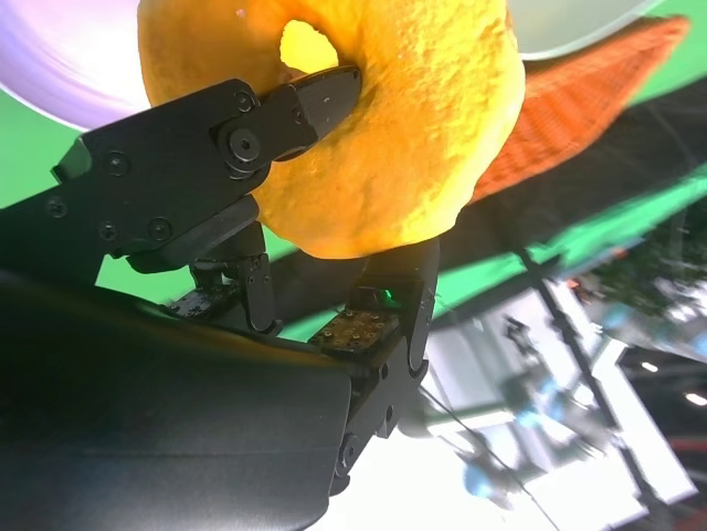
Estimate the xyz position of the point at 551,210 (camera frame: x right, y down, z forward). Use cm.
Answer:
(42.0, -11.7, 93.6)

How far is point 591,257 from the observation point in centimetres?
149.7

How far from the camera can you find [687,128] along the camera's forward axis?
3.091 ft

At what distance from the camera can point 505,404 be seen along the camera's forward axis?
1307 mm

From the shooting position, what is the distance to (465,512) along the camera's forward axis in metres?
1.699

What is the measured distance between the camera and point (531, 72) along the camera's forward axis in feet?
0.944

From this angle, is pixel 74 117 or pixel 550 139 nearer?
pixel 74 117

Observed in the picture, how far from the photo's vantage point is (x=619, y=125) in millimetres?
962

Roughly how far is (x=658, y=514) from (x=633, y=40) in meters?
0.832

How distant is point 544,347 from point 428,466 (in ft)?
2.335

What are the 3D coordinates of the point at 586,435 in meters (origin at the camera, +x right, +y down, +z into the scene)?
(0.791, 0.596, 1.487)

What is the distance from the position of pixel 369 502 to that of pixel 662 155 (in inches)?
62.43

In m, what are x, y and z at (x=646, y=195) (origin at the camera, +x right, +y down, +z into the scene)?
(0.621, -0.150, 0.921)

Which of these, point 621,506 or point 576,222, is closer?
point 576,222

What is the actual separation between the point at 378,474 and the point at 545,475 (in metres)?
0.649

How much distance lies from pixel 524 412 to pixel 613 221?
62.7 cm

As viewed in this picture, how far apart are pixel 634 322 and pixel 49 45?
157.2 centimetres

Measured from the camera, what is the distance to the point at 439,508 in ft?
5.620

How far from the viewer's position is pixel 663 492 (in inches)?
63.75

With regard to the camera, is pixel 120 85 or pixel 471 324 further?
pixel 471 324

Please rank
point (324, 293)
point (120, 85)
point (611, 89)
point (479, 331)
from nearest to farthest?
point (120, 85) < point (611, 89) < point (324, 293) < point (479, 331)

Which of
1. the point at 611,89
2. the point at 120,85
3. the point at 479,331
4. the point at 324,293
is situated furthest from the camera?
the point at 479,331

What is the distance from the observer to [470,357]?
1629 millimetres
